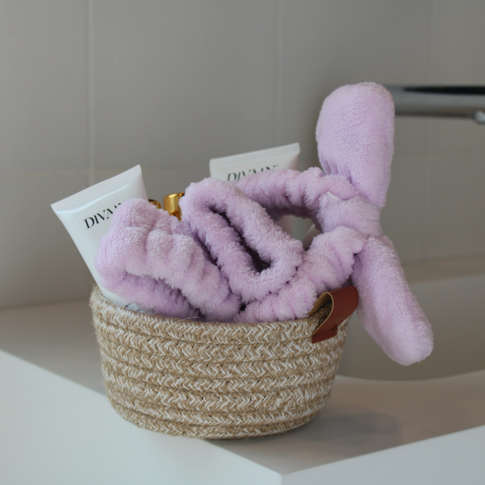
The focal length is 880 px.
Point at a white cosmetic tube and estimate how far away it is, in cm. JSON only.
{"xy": [98, 216], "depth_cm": 58.0}
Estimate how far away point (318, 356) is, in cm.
55.7
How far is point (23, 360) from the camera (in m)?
0.730
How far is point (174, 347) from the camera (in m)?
0.529
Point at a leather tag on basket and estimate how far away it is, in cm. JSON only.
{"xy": [337, 311], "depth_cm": 53.9}
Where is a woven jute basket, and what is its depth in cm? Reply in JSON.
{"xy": [214, 371], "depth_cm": 53.1}
